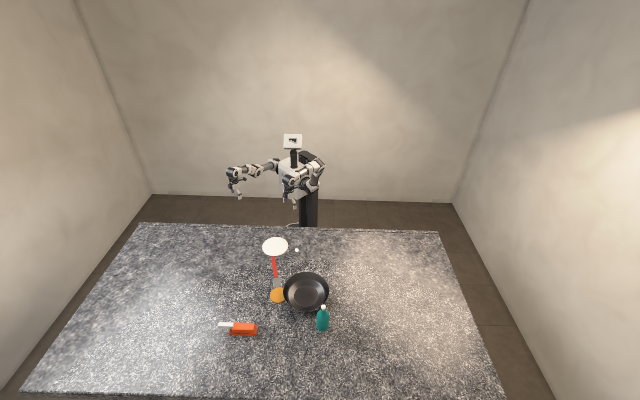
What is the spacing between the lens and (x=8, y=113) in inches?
89.31

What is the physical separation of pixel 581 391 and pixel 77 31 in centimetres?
522.7

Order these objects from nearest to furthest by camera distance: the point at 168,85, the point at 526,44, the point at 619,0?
the point at 619,0, the point at 526,44, the point at 168,85

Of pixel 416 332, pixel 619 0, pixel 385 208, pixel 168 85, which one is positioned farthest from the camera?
pixel 385 208

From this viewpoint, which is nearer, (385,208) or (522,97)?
(522,97)

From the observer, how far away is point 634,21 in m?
1.822

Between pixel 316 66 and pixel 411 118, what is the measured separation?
1.250 meters

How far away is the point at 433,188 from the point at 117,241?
4067 mm

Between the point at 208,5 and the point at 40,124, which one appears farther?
the point at 208,5

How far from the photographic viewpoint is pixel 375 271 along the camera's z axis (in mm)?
2142

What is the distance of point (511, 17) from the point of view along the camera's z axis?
2843 mm

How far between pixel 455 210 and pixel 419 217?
1.872ft

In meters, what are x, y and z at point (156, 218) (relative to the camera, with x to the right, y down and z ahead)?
(-2.122, 0.240, 3.848)

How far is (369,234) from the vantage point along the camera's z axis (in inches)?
96.00

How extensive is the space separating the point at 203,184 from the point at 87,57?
1819 millimetres

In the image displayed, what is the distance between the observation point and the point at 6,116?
2.255m

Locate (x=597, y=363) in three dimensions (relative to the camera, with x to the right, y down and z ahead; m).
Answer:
(1.866, 1.099, 1.993)

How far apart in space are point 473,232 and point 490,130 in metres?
1.220

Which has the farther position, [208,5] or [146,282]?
[208,5]

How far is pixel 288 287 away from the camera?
6.493ft

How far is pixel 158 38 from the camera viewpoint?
300.8cm

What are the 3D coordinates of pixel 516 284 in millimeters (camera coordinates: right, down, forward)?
(1873, 805, 2826)

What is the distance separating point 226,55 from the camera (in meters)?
3.095
